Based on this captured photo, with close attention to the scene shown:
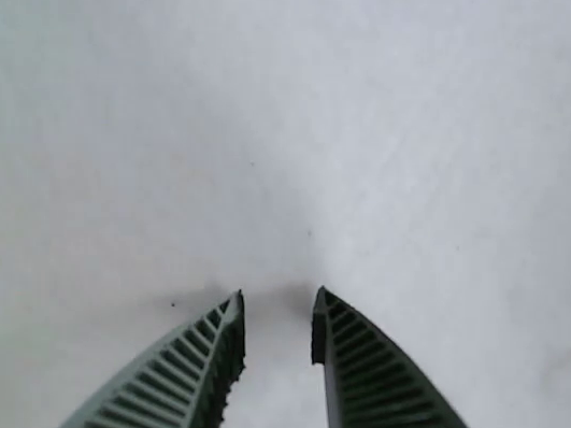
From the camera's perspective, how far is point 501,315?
12.9cm

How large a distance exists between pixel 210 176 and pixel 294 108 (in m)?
0.027

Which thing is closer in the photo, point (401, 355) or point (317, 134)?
point (401, 355)

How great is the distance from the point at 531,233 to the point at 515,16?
0.181 ft

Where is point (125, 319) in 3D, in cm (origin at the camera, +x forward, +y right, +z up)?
(12.0, -4.0, -2.6)

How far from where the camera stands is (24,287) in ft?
0.383

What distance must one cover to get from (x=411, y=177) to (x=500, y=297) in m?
0.040

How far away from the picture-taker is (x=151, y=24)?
11.6 centimetres

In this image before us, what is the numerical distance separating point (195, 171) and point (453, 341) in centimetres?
8.0

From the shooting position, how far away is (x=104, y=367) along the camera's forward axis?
120 millimetres

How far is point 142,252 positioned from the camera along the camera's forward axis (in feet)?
0.390

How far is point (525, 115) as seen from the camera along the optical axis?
0.415 ft

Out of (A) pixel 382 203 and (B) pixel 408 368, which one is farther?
(A) pixel 382 203

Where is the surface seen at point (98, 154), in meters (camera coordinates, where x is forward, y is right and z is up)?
(0.116, -0.045, 0.014)

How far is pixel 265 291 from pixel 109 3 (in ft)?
0.257

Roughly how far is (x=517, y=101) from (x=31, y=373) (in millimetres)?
140

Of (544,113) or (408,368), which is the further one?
(544,113)

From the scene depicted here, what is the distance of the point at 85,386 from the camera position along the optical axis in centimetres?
12.0

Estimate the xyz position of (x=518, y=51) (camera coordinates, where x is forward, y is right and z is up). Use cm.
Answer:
(12.5, 5.9, 4.1)

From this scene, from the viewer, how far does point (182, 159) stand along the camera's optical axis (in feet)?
0.388

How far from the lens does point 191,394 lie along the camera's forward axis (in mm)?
88
